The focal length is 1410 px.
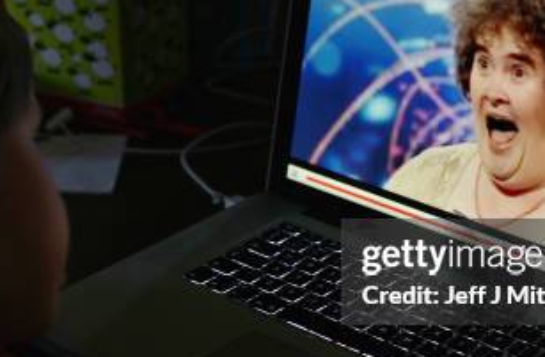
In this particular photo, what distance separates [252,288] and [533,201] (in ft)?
0.80

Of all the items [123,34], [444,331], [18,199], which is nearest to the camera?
[18,199]

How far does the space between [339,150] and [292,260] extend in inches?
4.3

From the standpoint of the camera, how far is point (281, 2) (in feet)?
5.76

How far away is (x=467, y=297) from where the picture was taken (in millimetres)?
1158

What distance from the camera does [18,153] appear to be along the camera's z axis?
86cm

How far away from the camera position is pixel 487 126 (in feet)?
3.76

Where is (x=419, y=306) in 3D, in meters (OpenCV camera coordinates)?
(0.12, 0.10, 1.15)

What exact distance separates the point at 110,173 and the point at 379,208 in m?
0.32

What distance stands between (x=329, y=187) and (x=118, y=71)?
0.34m

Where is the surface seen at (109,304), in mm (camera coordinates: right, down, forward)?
(-137, 106, 1179)

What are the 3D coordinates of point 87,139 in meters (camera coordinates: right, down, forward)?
(-0.20, -0.04, 1.50)

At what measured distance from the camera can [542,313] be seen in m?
1.13

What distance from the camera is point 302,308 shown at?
1.15m

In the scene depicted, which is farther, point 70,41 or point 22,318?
point 70,41

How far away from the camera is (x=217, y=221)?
129 centimetres

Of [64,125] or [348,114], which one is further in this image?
[64,125]

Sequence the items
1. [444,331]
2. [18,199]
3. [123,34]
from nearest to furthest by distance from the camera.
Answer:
[18,199] < [444,331] < [123,34]

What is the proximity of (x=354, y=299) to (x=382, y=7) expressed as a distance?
0.82ft

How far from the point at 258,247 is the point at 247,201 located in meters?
0.09

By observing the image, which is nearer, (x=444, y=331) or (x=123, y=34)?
(x=444, y=331)

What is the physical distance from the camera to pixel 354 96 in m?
1.23

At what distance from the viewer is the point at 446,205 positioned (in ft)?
3.91
